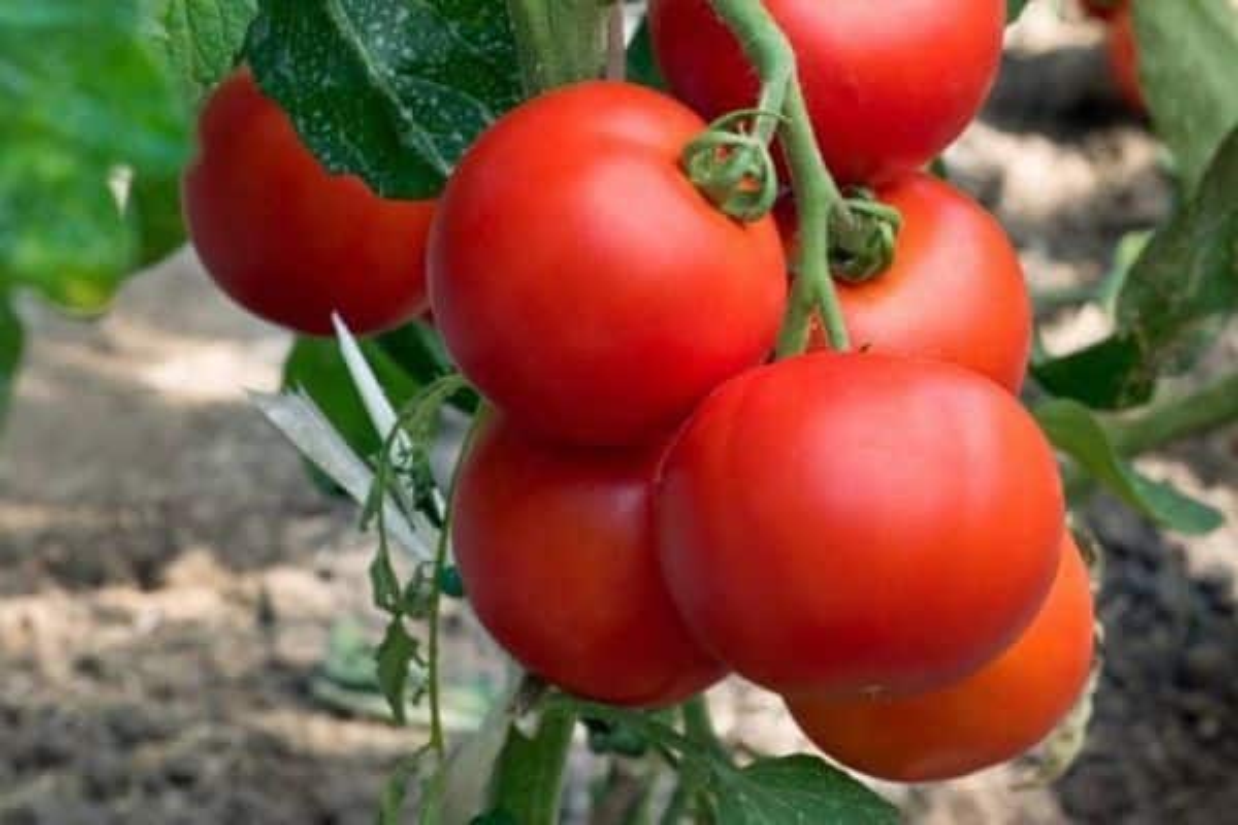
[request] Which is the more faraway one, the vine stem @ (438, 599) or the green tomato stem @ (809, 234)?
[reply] The vine stem
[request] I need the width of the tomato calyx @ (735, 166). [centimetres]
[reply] 1.9 cm
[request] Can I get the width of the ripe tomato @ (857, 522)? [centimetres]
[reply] 6.8 cm
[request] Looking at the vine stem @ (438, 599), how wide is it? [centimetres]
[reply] 0.3 cm
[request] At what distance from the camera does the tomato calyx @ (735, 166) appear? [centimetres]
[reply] 61.3 cm
